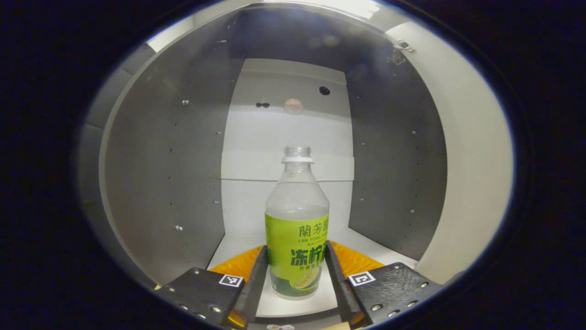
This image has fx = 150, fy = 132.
Q1. From where the camera stands, is the spot at pixel (330, 243) or the white shelf near (233, 243) closer?
a) the spot at pixel (330, 243)
b) the white shelf near (233, 243)
A1. a) the spot at pixel (330, 243)

Q2. quick q: the spot at pixel (236, 183) farther from cam than the open grey cabinet near (183, 160)?
a) Yes
b) No
A2. a) Yes

Q3. How far does the spot at pixel (173, 200) lie from the point of view of this shot?
a) 123 mm
b) 231 mm
A3. a) 123 mm

Q4. Which is the far one, the spot at pixel (230, 138) or the spot at pixel (328, 96)?
a) the spot at pixel (230, 138)
b) the spot at pixel (328, 96)
A4. b) the spot at pixel (328, 96)

Q5. How far does the spot at pixel (376, 236) lie from the point of view of this shot?
a) 117 mm
b) 269 mm
c) 408 mm
d) 177 mm
A5. b) 269 mm

